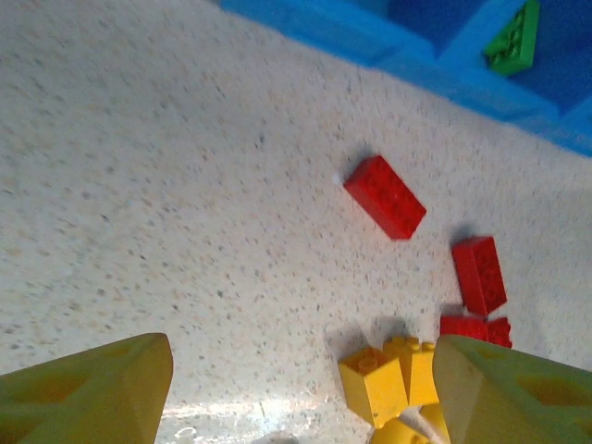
Question: If the camera had to face the green brick @ 511,51 squarely, which way would it rotate, right or left?
Answer: right

Question: To shift the view from the green brick @ 511,51 toward the red lego @ 375,185, should the camera pan right or left?
Answer: left

Question: As the camera sees it, are both 'the gripper isn't left of the red lego @ 375,185' and 'the red lego @ 375,185 isn't right of the gripper' true?
Answer: no

